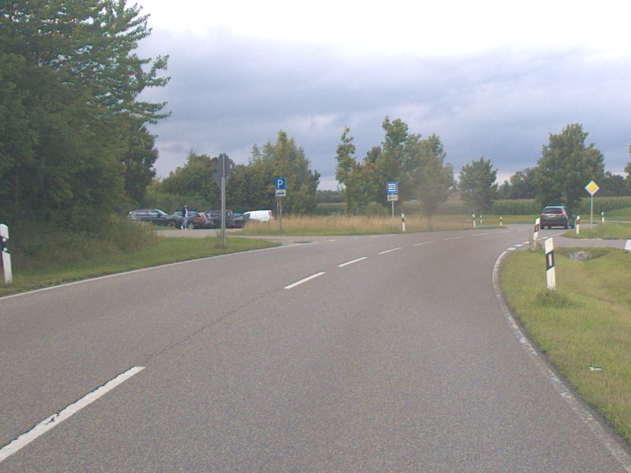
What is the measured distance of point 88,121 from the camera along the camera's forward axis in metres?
24.2

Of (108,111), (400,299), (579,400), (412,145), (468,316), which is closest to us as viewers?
(579,400)

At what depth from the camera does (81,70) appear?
968 inches

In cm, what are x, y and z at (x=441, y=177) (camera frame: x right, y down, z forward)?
(1006, -446, 7157)

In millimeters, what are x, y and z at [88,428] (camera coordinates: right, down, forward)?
(-1510, 1218, 6097)

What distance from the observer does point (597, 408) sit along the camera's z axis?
704 centimetres

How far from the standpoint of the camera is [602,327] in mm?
11494

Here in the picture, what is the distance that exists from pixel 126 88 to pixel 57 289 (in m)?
12.3

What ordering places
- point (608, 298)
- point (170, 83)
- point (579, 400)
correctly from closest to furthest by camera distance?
point (579, 400) < point (608, 298) < point (170, 83)

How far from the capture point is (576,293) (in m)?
15.8

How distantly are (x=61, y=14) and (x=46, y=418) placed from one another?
19828 millimetres

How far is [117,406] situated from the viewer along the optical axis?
268 inches

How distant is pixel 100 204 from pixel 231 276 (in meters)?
14.2

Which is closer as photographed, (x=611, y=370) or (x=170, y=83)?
(x=611, y=370)

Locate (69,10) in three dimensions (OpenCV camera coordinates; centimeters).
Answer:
(-663, -580, 2430)

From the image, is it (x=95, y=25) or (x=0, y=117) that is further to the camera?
(x=95, y=25)

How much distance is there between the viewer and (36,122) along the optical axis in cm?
2208

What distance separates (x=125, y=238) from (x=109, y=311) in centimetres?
1809

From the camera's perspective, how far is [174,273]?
1908 centimetres

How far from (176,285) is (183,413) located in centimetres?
980

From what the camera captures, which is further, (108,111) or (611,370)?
(108,111)

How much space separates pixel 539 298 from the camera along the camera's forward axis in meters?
13.8

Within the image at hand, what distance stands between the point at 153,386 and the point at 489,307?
735 centimetres
